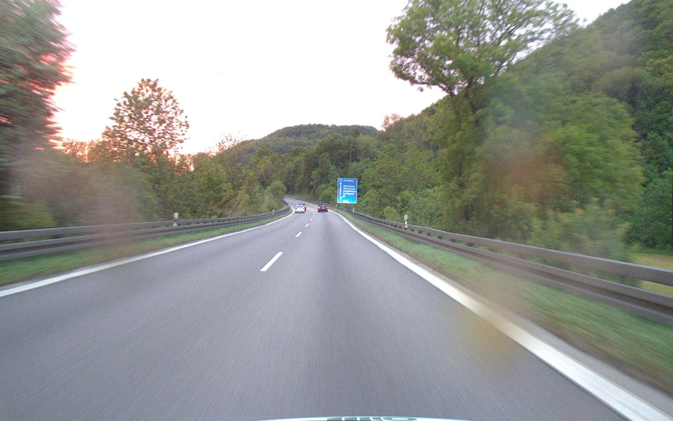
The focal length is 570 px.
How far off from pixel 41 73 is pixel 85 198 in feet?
23.0

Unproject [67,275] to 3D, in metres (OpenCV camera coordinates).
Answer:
(-5.89, 1.40, 12.17)

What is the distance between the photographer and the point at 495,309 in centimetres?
877

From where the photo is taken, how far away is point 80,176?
919 inches

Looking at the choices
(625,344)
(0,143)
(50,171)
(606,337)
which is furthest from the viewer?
(50,171)

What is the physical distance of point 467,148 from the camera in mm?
33845

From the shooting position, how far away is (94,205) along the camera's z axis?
24.6 m

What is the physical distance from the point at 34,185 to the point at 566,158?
25527 millimetres

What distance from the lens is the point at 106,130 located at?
4339cm

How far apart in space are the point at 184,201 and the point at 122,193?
18.3 m

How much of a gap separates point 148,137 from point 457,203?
2609 cm

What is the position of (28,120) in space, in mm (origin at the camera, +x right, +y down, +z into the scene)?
(-9154, -2421, 16524)

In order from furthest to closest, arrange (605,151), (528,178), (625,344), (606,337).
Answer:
1. (528,178)
2. (605,151)
3. (606,337)
4. (625,344)

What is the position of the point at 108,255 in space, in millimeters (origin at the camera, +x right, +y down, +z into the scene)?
(-6625, 1316, 16045)

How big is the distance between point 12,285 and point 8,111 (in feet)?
26.2

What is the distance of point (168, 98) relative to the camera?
45.9 m

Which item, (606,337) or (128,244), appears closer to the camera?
(606,337)

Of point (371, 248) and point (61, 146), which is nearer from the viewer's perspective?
point (61, 146)

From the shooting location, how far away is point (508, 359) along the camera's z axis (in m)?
6.00

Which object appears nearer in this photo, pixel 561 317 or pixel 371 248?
pixel 561 317

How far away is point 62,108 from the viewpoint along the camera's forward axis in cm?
1915

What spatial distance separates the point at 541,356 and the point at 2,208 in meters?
17.0

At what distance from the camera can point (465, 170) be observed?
113 feet
